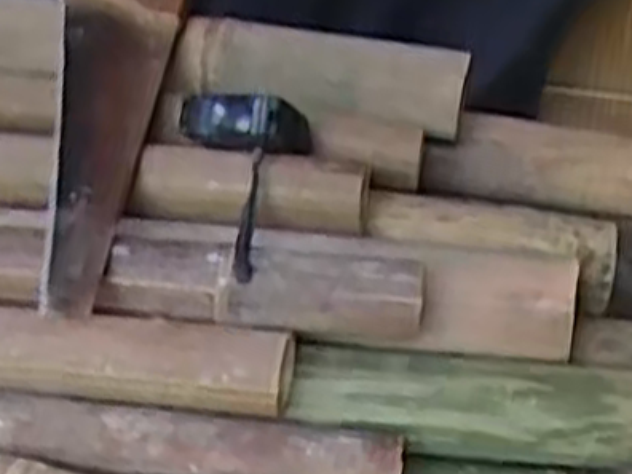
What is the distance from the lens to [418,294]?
0.795 metres

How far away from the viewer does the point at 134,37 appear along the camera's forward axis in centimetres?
97.5

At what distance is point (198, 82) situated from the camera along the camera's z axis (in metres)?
1.017

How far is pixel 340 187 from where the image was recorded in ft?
2.871

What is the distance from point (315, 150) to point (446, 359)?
19.5cm

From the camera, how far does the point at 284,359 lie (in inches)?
31.86

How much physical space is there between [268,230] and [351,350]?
0.364ft

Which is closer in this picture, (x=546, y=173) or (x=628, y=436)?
(x=628, y=436)

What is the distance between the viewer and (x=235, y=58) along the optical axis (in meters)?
1.011

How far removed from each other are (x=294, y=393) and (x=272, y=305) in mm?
72

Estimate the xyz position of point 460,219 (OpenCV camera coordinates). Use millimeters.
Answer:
(114, -14, 913)

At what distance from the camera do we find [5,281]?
81.0 centimetres

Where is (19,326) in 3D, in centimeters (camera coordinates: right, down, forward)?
(-19.8, 6.0, 79.2)

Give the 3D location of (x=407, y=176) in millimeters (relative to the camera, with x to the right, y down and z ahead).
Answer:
(74, -49, 932)

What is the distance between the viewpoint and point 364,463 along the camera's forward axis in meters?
0.776

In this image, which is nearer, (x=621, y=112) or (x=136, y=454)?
(x=136, y=454)

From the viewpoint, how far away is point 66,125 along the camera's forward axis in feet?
2.917

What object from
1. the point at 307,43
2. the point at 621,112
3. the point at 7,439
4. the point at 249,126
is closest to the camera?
the point at 7,439

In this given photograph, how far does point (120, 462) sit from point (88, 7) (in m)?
0.423

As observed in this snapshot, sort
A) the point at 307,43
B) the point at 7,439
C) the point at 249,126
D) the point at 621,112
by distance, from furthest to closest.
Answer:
the point at 621,112 > the point at 307,43 > the point at 249,126 > the point at 7,439

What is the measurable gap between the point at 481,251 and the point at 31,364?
1.085ft

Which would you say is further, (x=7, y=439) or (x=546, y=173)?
(x=546, y=173)

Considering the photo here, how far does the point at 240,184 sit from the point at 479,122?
0.308 metres
